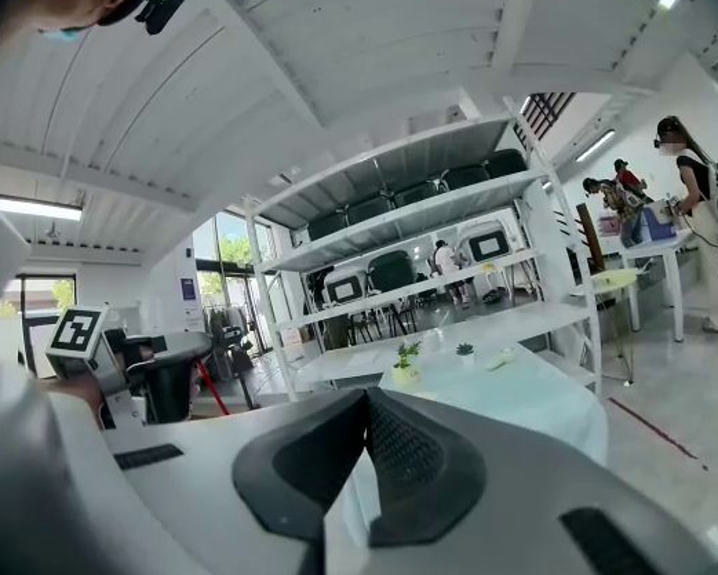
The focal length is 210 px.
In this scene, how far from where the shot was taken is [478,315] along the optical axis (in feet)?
10.201

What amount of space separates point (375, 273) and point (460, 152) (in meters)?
1.149

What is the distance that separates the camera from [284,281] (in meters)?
6.627

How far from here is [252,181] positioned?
2.275 meters

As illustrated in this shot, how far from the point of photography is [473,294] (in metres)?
4.692

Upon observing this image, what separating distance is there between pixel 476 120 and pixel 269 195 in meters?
6.648

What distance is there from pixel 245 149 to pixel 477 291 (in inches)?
203.06

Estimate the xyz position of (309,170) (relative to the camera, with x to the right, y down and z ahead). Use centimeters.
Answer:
(-159.4, -369.1, 601.2)

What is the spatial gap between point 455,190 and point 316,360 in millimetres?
1558

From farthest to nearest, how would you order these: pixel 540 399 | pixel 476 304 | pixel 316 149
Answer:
pixel 476 304, pixel 316 149, pixel 540 399

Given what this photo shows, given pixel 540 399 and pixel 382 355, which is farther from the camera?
pixel 382 355

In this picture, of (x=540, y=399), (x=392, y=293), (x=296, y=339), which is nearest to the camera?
(x=540, y=399)

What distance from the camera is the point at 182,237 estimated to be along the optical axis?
9.020ft

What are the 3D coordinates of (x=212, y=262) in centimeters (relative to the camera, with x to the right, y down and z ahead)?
(-387.4, -65.3, 492.0)

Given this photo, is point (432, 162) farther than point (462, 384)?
Yes

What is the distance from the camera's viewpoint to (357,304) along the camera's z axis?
119.5 cm

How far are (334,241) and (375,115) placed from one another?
1.534 meters

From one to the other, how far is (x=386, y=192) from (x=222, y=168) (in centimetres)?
209.6

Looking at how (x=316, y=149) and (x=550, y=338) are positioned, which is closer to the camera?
(x=550, y=338)

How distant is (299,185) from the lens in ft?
4.280

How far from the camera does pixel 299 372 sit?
4.563 ft

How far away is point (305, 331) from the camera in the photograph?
6.384 metres

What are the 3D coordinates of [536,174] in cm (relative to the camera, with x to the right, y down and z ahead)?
(102.4, -66.4, 88.3)
